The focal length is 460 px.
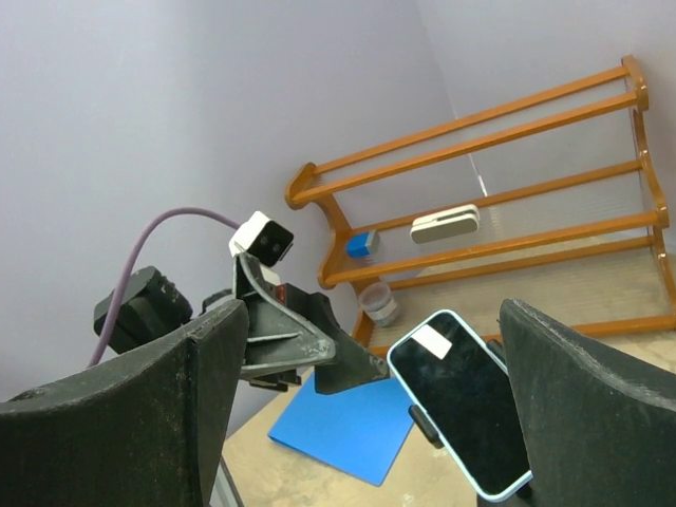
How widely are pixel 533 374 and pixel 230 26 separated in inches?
27.51

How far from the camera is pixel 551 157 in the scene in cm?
71.7

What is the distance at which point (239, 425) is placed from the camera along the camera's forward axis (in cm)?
82.3

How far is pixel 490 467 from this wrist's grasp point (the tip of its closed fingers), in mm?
234

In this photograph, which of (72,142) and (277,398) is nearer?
(72,142)

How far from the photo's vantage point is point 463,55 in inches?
30.45

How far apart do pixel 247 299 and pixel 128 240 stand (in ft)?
1.299

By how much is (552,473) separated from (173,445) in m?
0.085

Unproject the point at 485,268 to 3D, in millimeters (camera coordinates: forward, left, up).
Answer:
(789, -261, -27)

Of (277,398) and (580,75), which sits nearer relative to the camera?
(580,75)

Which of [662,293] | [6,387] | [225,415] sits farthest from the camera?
[6,387]

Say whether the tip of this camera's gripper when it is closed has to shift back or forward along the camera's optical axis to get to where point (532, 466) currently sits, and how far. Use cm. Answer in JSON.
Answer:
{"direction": "back", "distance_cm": 3.3}

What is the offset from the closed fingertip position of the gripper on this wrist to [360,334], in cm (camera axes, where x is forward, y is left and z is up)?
(65.6, -3.0, -12.4)

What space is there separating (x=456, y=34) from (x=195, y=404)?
0.797 m

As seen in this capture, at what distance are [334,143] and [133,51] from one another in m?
0.320

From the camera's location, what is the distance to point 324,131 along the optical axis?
0.782m

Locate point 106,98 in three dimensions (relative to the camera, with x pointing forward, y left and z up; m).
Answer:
(0.633, 0.304, 0.204)

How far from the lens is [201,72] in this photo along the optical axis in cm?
67.6

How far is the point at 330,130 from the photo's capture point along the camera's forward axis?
785 millimetres

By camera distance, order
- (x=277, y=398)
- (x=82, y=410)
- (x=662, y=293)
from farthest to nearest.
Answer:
1. (x=277, y=398)
2. (x=662, y=293)
3. (x=82, y=410)

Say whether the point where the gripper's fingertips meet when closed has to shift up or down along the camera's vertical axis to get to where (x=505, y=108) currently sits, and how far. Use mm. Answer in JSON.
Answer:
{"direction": "up", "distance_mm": 216}

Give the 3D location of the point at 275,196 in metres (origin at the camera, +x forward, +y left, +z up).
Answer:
(0.770, 0.101, 0.093)

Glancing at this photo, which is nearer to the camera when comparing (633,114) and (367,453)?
(633,114)

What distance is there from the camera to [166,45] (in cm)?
65.0

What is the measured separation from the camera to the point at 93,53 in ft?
2.017

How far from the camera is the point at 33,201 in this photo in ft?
2.041

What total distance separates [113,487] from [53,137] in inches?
25.80
